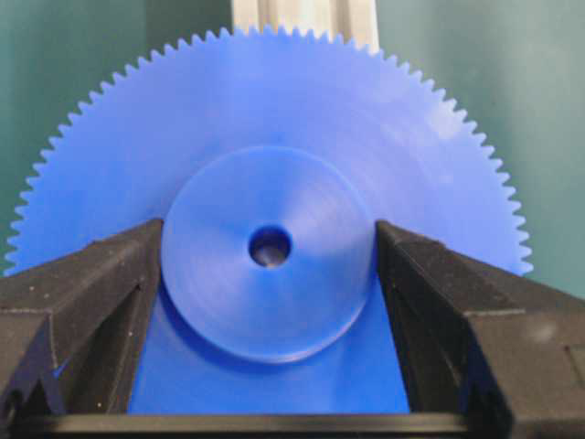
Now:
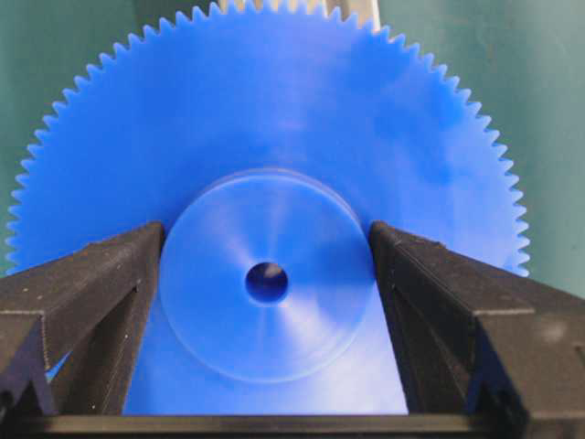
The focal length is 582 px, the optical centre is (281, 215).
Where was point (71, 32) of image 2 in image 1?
out of view
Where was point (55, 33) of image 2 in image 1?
out of view
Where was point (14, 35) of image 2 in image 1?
out of view
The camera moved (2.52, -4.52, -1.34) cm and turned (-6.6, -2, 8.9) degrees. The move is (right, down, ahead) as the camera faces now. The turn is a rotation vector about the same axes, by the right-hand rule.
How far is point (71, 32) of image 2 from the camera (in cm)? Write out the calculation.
Same point in image 1: out of view, so can't triangulate
Estimated depth ≈ 27.0 cm
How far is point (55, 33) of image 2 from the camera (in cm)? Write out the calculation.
Same point in image 1: out of view, so can't triangulate
Estimated depth ≈ 27.2 cm
